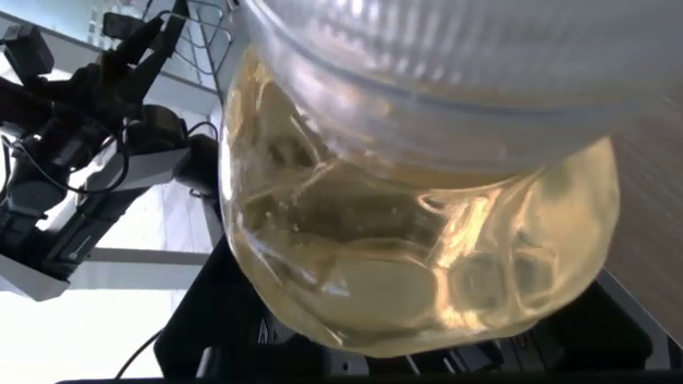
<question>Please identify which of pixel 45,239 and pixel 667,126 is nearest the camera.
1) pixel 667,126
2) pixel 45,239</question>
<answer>1)</answer>
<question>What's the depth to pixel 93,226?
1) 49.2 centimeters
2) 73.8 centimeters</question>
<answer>1)</answer>
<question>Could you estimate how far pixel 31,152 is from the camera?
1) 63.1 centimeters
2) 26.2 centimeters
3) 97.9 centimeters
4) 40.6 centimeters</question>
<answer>4)</answer>
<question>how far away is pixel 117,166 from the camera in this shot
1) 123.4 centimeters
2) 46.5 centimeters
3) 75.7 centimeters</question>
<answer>2)</answer>
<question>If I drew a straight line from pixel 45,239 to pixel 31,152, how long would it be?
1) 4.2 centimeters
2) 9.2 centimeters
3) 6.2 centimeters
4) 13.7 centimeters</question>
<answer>4)</answer>
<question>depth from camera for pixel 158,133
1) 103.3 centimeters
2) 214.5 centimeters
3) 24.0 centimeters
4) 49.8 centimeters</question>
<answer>4)</answer>
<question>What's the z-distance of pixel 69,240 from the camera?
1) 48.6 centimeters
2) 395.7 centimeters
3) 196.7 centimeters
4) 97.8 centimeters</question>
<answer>1)</answer>
